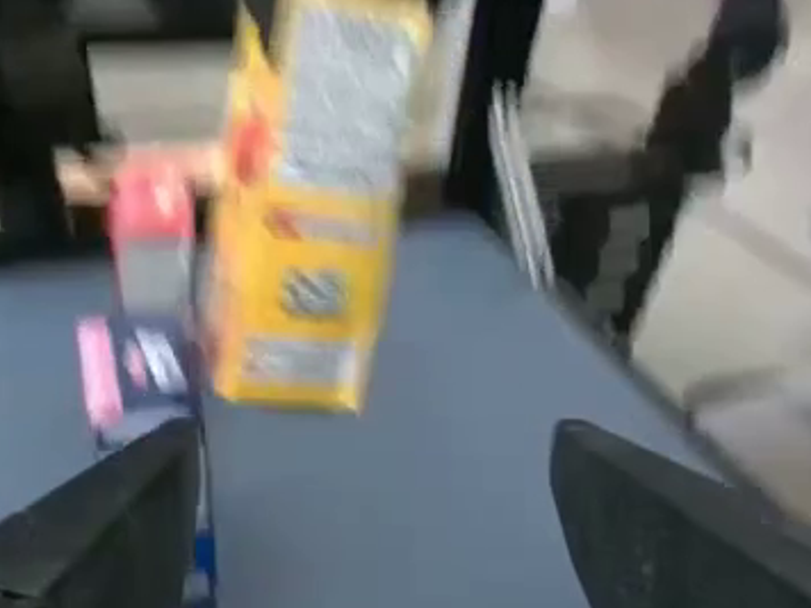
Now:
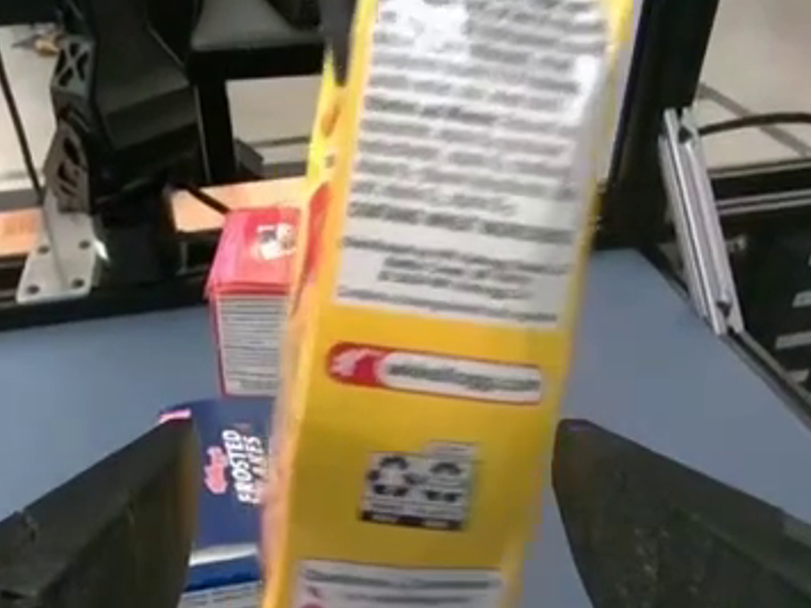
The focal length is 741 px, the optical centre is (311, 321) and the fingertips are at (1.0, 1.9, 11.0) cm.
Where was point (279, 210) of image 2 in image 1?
[165, 168]
